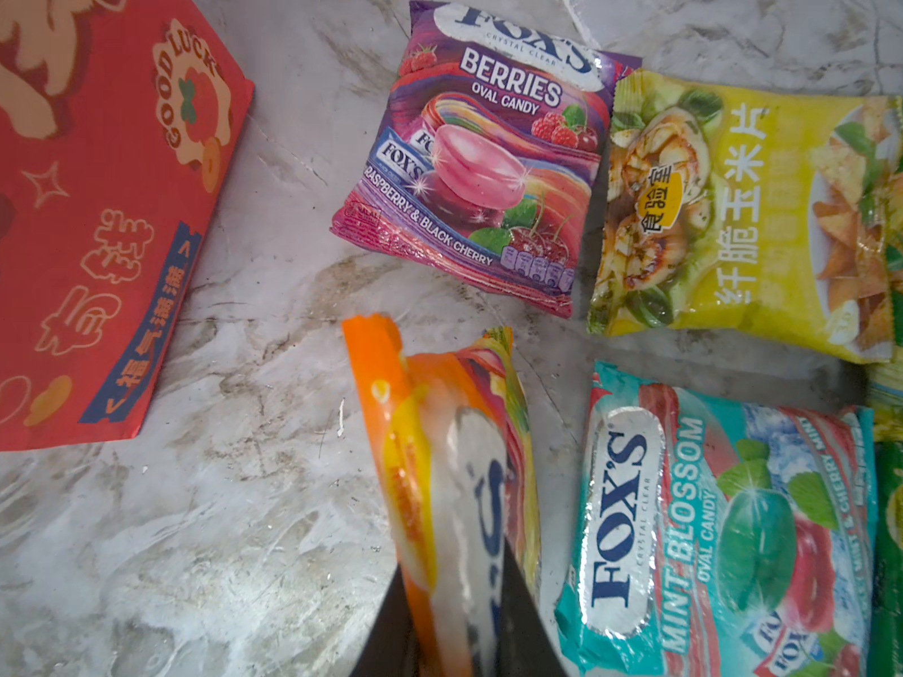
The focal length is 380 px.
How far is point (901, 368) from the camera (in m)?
0.18
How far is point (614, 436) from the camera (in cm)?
17.8
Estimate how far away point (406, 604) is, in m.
0.07
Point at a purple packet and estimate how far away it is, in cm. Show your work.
Position in the image: (486, 175)
Endpoints: (383, 120), (592, 185)
Size in the image = √((592 - 383)² + (185 - 120)²) = 219 px
True size ≈ 11.1 cm
Depth = focal length · true size / size in the image = 380 · 11.1 / 219 = 19.3 cm
